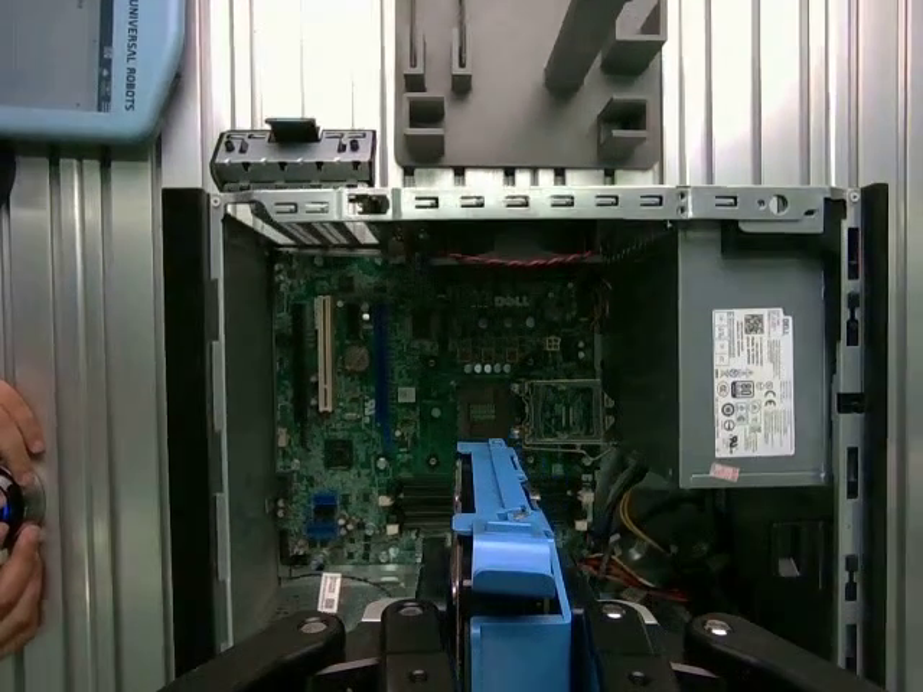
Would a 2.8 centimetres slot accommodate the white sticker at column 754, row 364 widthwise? no
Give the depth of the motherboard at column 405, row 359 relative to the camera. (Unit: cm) 43.2 centimetres
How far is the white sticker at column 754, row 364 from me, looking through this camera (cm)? 29.6 centimetres
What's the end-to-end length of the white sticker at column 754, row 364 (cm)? 7.7 centimetres
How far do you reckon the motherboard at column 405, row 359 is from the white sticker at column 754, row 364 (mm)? 238 millimetres
